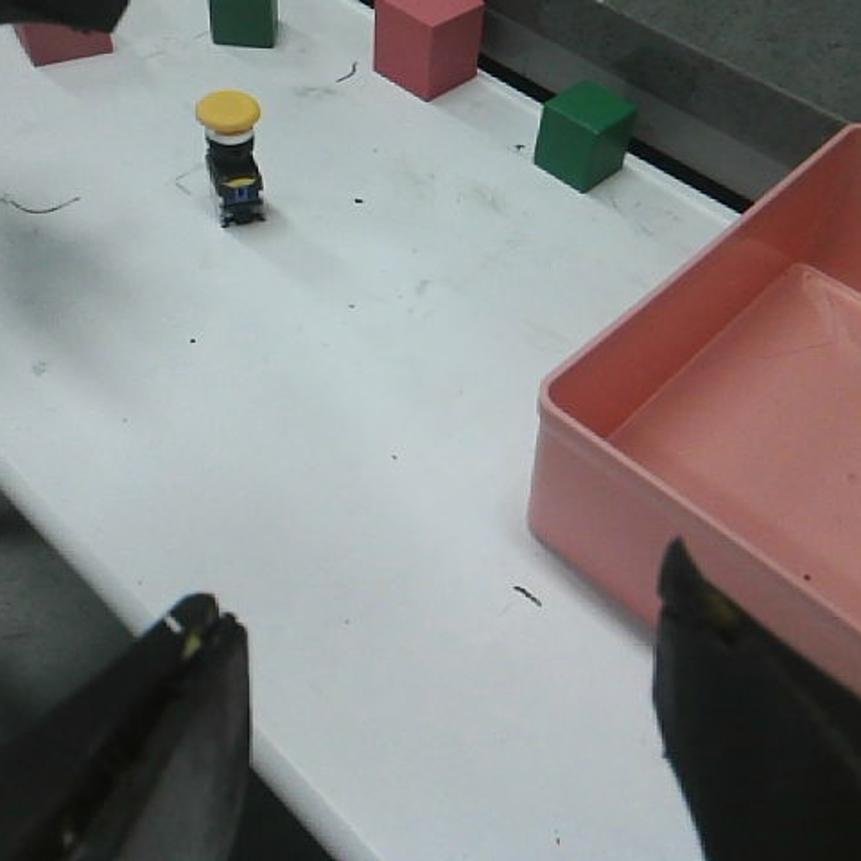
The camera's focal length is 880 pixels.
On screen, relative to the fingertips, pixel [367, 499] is higher.
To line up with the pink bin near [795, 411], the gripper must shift right.
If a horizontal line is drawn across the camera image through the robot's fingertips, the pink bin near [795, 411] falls above it.
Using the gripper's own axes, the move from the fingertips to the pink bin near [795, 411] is 20.3 cm right, 10.8 cm down and 37.7 cm forward.
